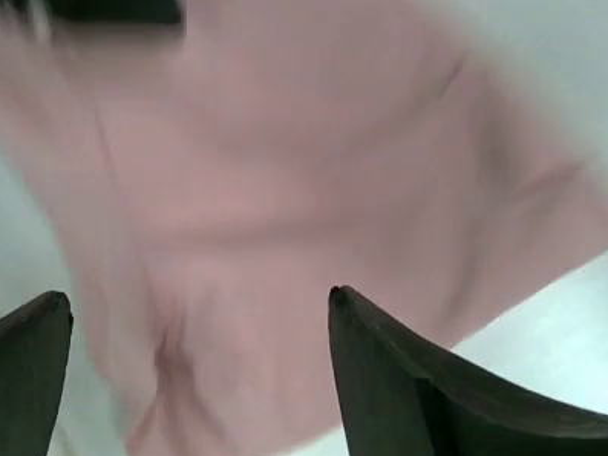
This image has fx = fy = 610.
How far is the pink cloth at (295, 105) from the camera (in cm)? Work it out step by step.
Real size ≈ 26.1 cm
Edges: (50, 214), (452, 36)
Apparent size = √((452 - 50)² + (214 - 36)²) = 440 px
Distance from the camera = focal length × real size / apparent size = 610 × 26.1 / 440 = 36.2 cm
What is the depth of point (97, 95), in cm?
37.6
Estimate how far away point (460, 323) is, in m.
0.334
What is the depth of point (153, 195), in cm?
36.7
